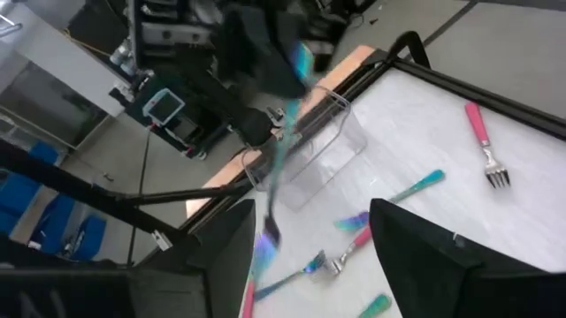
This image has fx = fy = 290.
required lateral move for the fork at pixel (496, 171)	right
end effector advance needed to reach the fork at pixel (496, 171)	11.4 inches
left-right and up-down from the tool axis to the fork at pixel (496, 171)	11.9 inches to the right, 4.2 inches down
